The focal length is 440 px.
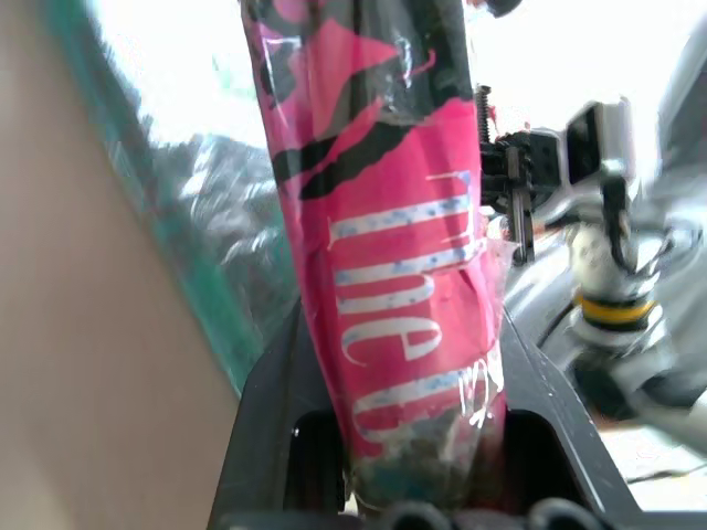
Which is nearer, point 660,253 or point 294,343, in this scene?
point 294,343

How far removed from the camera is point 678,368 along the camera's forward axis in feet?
1.109

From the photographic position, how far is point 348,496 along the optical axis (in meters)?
0.063

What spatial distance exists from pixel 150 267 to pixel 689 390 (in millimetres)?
381

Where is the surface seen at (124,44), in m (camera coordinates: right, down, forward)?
(-0.077, -0.075, 0.145)

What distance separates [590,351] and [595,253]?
0.311 ft

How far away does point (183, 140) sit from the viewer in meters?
0.156

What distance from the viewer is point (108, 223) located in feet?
0.484

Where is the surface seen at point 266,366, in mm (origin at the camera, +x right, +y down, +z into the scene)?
(-13, 15, 67)

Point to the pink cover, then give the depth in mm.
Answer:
(376,221), 54 mm

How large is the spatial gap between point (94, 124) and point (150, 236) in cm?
4.4

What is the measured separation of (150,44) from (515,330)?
0.507 ft

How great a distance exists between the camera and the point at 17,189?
125mm

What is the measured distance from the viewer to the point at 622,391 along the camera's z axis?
34.7 cm

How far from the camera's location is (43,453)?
11.2cm

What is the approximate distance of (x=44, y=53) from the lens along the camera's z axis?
0.472 feet

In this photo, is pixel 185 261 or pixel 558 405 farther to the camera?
pixel 185 261

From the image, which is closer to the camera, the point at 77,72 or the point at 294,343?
the point at 294,343
